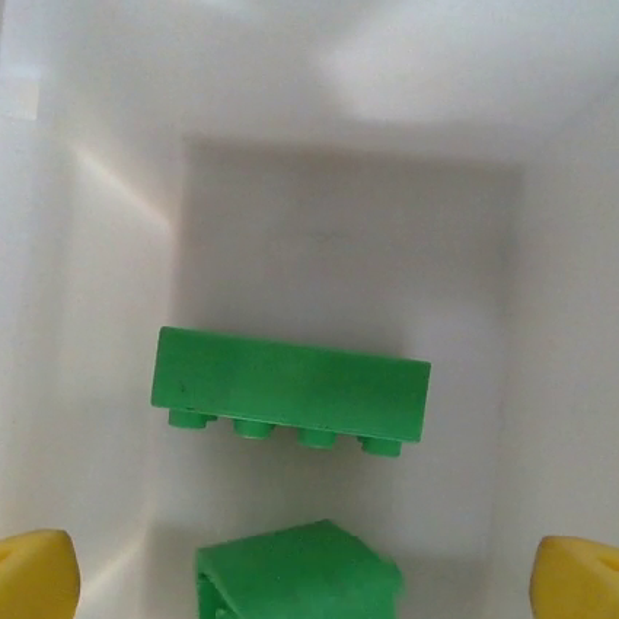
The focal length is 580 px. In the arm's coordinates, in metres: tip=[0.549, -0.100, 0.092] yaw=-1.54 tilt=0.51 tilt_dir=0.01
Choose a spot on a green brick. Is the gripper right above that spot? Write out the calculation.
Green brick: at (297, 603)
Where the gripper would land: (300, 486)
Gap right in the image ≈ -0.001 m
Gap up in the image ≈ -0.018 m
Image right, in the arm's axes = (cos(yaw), sin(yaw)) = (cos(-1.54), sin(-1.54)) = (0.031, -1.000)
Image up, in the arm's axes = (-sin(yaw), cos(yaw)) = (1.000, 0.031)
Move = gap right · image right + gap up · image up = -0.001 · (0.031, -1.000) + (-0.018) · (1.000, 0.031) = (-0.018, 0.000) m
Goal = tip + move = (0.549, -0.100) + (-0.018, 0.000) = (0.531, -0.100) m
Distance to move = √((-0.018)² + 0.000²) = 0.018 m
Lined up (within 0.02 m)? 0.018 < 0.02, so yes
